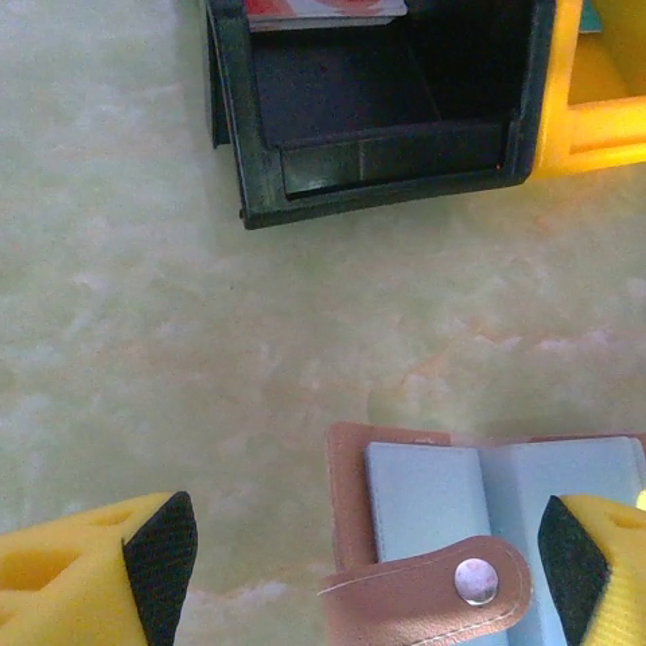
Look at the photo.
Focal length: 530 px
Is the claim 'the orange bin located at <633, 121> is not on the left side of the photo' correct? yes
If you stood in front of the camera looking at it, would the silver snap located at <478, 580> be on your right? no
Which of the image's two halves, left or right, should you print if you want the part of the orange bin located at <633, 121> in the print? right
